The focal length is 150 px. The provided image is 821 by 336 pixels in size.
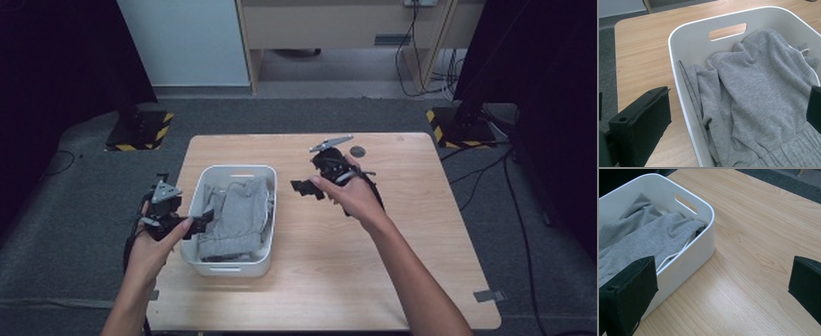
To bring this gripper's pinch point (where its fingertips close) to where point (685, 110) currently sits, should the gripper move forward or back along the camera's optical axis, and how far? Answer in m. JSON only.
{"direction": "forward", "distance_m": 0.026}

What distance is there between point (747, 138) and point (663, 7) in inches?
64.49

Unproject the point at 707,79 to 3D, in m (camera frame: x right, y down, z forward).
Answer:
(-0.003, -0.007, 0.227)

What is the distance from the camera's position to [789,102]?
0.655ft

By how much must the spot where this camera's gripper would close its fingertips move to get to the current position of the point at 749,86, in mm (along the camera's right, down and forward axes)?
(41, -4, 107)

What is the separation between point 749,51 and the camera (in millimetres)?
250

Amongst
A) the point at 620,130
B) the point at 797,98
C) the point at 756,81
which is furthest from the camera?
the point at 756,81

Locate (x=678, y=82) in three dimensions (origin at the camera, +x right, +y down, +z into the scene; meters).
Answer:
(-0.034, -0.001, 0.168)

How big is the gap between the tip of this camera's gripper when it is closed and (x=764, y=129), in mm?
91

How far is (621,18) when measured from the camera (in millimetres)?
1386

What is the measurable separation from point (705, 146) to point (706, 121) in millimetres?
28

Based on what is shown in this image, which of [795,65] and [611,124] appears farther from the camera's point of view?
[795,65]

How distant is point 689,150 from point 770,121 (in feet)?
0.393

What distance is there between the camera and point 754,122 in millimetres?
182

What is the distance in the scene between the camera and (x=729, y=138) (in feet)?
0.622

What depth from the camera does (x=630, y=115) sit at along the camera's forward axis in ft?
0.214

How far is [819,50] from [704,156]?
0.208 m

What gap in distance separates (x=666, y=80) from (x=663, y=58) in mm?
60

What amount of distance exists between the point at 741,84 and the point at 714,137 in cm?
8.9

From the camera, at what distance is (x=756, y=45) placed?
0.809ft

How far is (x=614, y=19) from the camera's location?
1.412m

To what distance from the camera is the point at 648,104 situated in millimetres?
75

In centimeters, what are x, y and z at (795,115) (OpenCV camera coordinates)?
(11.2, 4.2, 18.7)

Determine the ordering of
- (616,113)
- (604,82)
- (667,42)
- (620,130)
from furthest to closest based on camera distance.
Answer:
(604,82) → (616,113) → (667,42) → (620,130)

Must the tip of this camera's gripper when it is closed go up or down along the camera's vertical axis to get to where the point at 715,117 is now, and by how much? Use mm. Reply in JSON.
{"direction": "down", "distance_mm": 32}

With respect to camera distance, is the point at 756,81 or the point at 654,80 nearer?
the point at 756,81

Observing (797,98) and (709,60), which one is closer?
(797,98)
